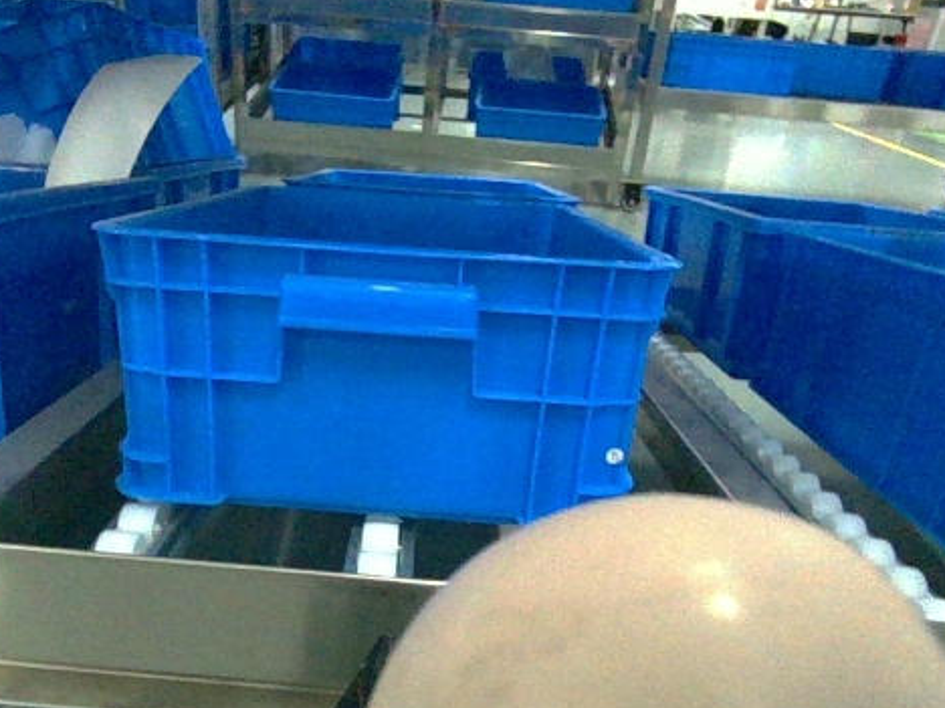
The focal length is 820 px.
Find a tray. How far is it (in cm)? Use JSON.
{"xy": [368, 341], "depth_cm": 44.2}
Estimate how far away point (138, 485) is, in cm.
48.5
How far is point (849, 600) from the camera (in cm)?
8.0
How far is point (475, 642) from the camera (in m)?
0.083
